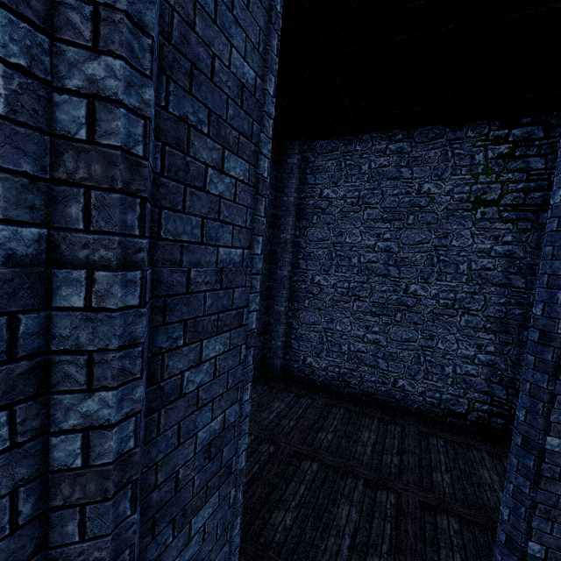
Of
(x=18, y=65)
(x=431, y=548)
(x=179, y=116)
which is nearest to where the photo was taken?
(x=18, y=65)

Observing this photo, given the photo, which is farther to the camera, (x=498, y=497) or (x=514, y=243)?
(x=514, y=243)

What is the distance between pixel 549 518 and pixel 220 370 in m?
4.87

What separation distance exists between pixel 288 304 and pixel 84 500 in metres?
10.6

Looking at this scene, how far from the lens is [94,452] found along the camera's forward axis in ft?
4.34

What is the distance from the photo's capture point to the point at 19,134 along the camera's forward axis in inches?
42.0

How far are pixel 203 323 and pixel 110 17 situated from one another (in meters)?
1.73

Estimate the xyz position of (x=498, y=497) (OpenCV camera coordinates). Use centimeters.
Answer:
(508, 506, 655)

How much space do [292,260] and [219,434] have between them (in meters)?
9.53

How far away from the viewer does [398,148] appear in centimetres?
989

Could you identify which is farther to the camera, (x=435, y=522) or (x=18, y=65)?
(x=435, y=522)

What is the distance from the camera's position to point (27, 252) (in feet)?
3.70

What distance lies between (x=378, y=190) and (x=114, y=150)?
1032 centimetres

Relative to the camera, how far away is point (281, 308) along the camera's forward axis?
11.7 m

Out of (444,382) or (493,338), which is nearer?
(493,338)

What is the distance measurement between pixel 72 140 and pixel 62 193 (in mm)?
224

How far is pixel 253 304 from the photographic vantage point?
280 cm

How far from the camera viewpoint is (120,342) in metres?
1.33

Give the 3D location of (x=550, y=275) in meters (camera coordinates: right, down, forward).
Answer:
(3.57, -0.06, 3.70)

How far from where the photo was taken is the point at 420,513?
19.5 ft

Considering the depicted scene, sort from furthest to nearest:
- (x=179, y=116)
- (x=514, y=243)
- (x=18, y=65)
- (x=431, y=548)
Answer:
(x=514, y=243) → (x=431, y=548) → (x=179, y=116) → (x=18, y=65)

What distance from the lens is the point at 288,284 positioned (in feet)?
38.4

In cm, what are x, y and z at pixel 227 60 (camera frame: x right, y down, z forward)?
(-39, -163, 207)
